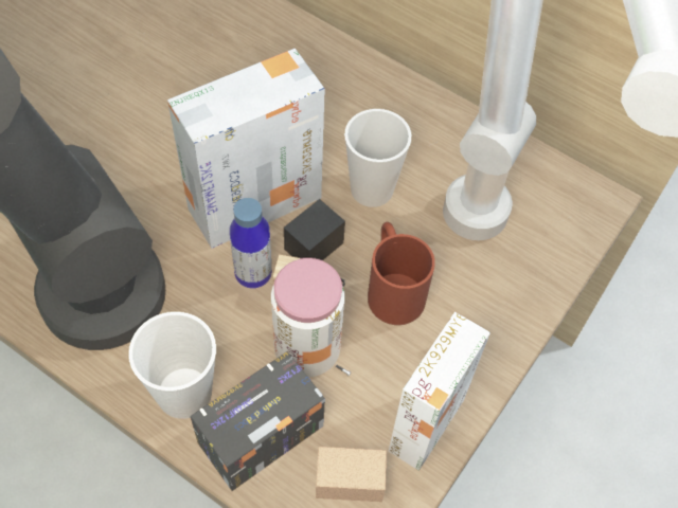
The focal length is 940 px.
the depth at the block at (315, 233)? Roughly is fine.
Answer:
1085 millimetres, roughly.
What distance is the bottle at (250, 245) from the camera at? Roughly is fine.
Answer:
Depth: 1020 millimetres.
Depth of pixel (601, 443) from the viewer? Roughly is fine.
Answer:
Approximately 1748 millimetres.
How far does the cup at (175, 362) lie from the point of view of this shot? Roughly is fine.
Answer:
Around 1029 millimetres.
